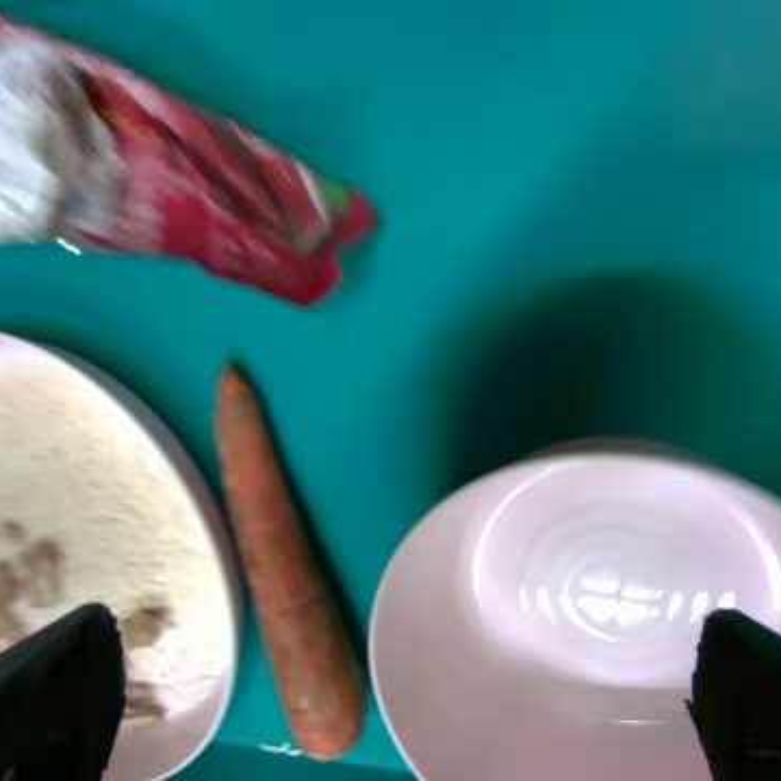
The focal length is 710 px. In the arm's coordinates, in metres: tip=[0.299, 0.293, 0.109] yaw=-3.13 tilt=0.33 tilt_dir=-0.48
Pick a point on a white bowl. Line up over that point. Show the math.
White bowl: pixel (558, 575)
Spot straight below the gripper: (526, 405)
Gap right in the image ~ 0.013 m
Gap up in the image ~ -0.046 m
Image right, in the arm's axes = (cos(yaw), sin(yaw)) = (cos(-3.13), sin(-3.13)) = (-1.000, -0.012)
Image up, in the arm's axes = (-sin(yaw), cos(yaw)) = (0.012, -1.000)
Move = gap right * image right + gap up * image up = 0.013 * (-1.000, -0.012) + (-0.046) * (0.012, -1.000) = (-0.014, 0.046) m
Goal = tip + move = (0.299, 0.293) + (-0.014, 0.046) = (0.285, 0.339) m
Length of the move = sqrt((-0.014)**2 + 0.046**2) = 0.048 m
Lined up already (within 0.02 m)? 0.048 >= 0.02, so no
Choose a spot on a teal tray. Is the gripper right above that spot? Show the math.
Teal tray: pixel (612, 152)
Spot straight below the gripper: (526, 405)
Gap right in the image ~ 0.019 m
Gap up in the image ~ 0.069 m
Image right, in the arm's axes = (cos(yaw), sin(yaw)) = (cos(-3.13), sin(-3.13)) = (-1.000, -0.012)
Image up, in the arm's axes = (-sin(yaw), cos(yaw)) = (0.012, -1.000)
Move = gap right * image right + gap up * image up = 0.019 * (-1.000, -0.012) + 0.069 * (0.012, -1.000) = (-0.018, -0.069) m
Goal = tip + move = (0.299, 0.293) + (-0.018, -0.069) = (0.281, 0.224) m
Length of the move = sqrt((-0.018)**2 + (-0.069)**2) = 0.071 m
Lined up (within 0.02 m)? 0.071 >= 0.02, so no
